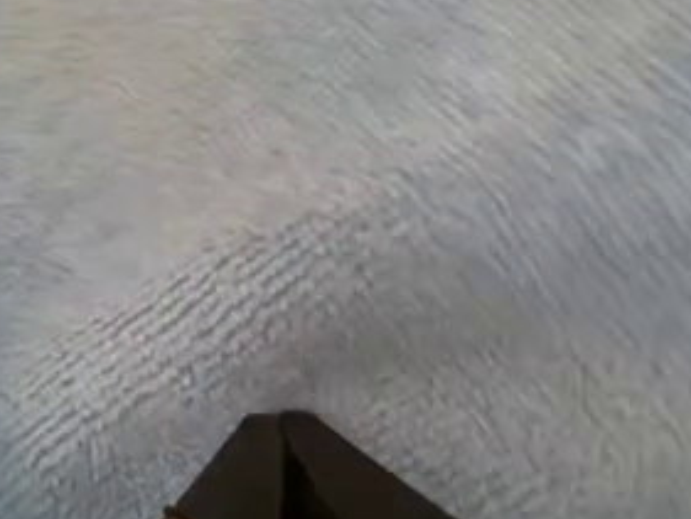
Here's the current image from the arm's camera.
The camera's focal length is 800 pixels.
I want to know how far the surface at (229, 254) is from the surface at (384, 124).
About 2.8 cm, straight-line.
How far away does the surface at (434, 111) sit from the point where this was shot?
The depth is 11.2 cm.
Tell me the distance from the camera to the surface at (628, 340).
Around 10.4 cm.
Find the distance between the surface at (126, 330) and the surface at (628, 340).
roughly 6.5 cm
